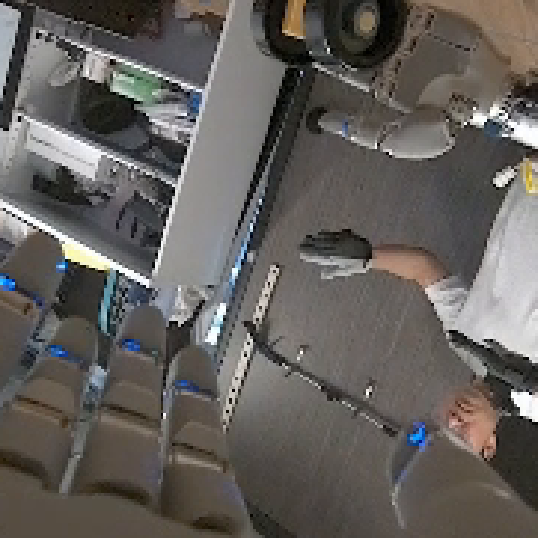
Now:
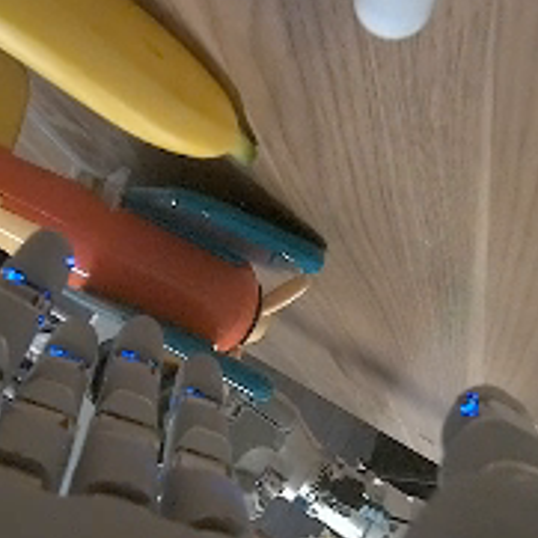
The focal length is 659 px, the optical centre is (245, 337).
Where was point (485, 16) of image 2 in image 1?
out of view
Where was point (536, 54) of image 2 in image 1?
out of view
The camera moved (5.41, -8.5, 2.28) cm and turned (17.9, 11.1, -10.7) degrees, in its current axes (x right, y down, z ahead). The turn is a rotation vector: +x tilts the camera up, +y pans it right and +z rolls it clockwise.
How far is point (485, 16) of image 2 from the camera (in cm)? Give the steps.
Match in image 1: out of view, so can't triangulate
Depth by eye ≈ 15.6 cm
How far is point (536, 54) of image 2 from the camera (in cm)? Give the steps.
Match in image 1: out of view, so can't triangulate
Depth by eye ≈ 15.8 cm
